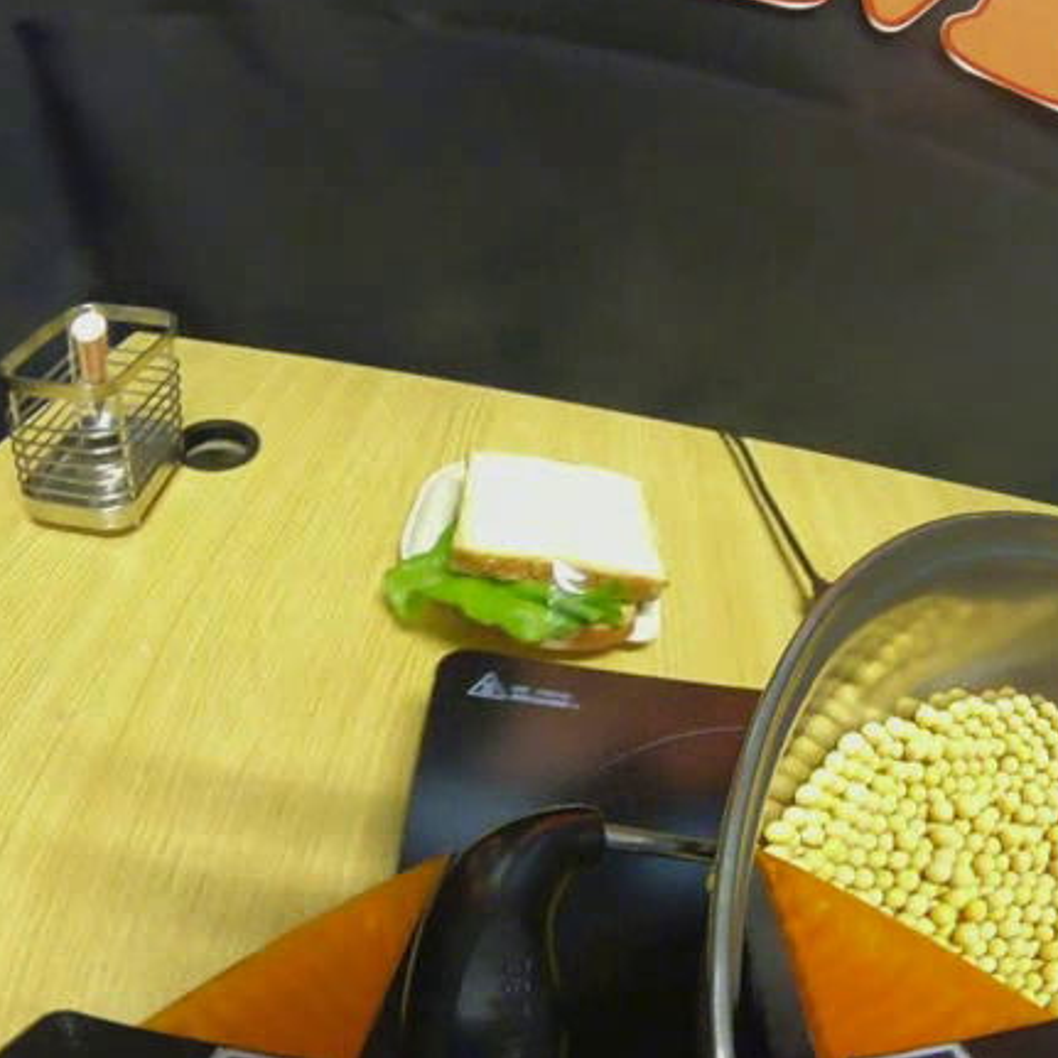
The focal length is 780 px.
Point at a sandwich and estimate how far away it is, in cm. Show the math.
Location: (541, 565)
Edges: (445, 530), (663, 579)
Size in the image = √((663 - 445)² + (579 - 530)²) = 223 px
True size ≈ 11.0 cm
Depth = focal length · true size / size in the image = 780 · 11.0 / 223 = 38.5 cm
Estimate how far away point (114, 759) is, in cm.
25.6
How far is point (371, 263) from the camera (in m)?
0.585
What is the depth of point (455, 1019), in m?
0.086
